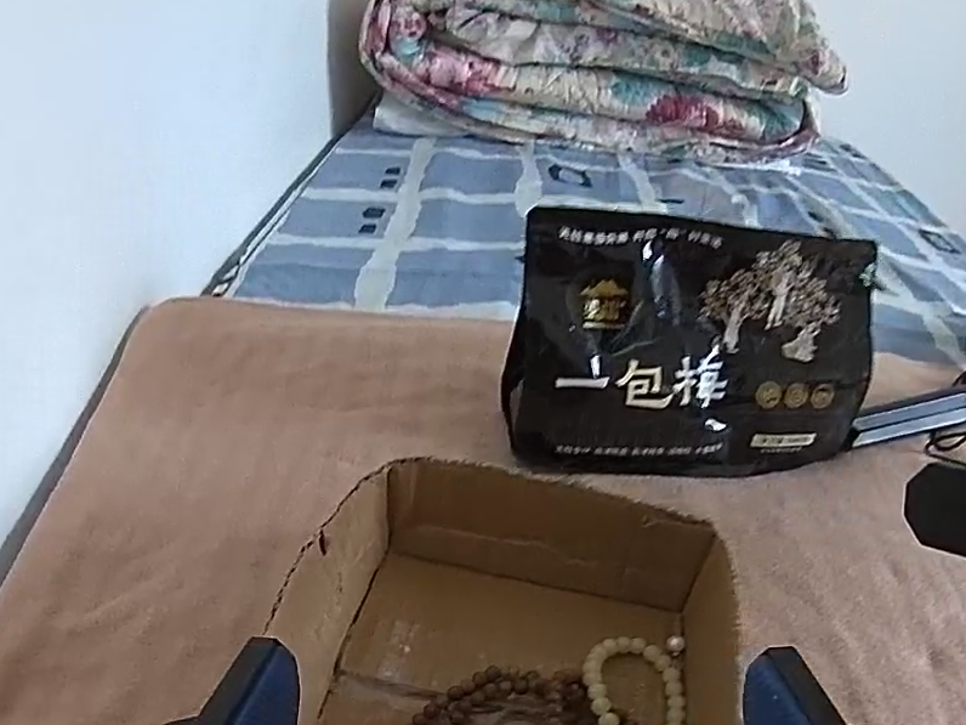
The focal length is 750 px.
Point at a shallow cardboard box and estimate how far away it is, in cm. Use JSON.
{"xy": [439, 572], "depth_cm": 37.0}
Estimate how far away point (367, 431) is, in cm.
46.3
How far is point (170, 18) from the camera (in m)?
0.473
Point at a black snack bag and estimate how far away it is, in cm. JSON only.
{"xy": [669, 341], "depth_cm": 43.1}
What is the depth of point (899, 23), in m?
1.311
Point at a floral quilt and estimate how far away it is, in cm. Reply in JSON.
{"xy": [595, 46], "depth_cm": 98.4}
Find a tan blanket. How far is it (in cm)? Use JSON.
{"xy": [231, 430], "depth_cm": 44.9}
